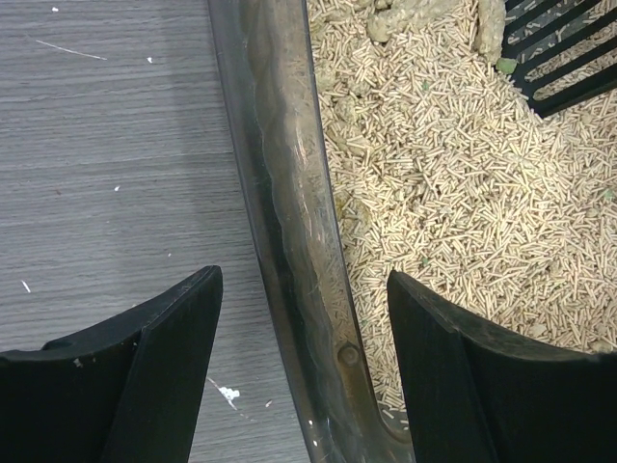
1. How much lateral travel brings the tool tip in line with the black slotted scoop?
right 125 mm
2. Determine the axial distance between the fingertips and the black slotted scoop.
124 mm
